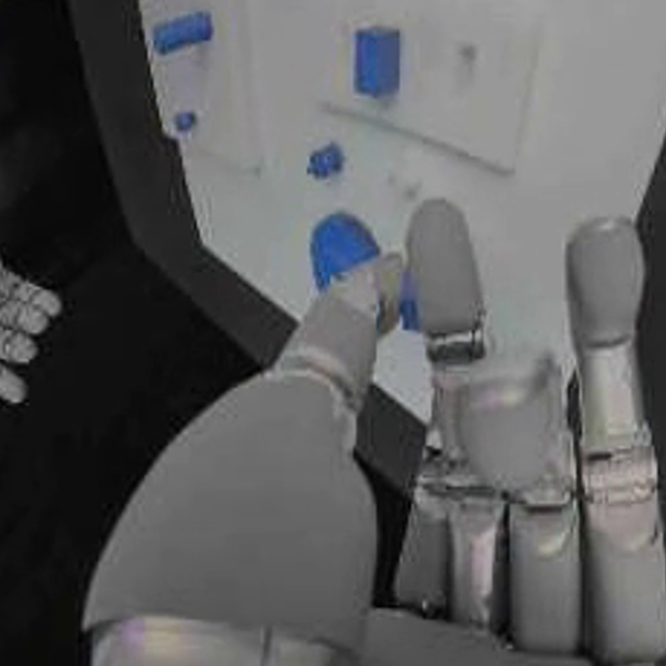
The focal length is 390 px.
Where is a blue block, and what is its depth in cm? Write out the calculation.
Pixel: (377, 47)
Edges: (374, 97), (379, 27)
Size in pixels = √((379 − 374)² + (97 − 27)²) = 70 px
True size ≈ 2.3 cm
Distance from the camera = focal length × true size / size in pixels = 390 × 2.3 / 70 = 12.8 cm
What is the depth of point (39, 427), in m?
0.670
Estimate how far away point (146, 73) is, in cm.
32.6
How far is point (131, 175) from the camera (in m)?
0.496
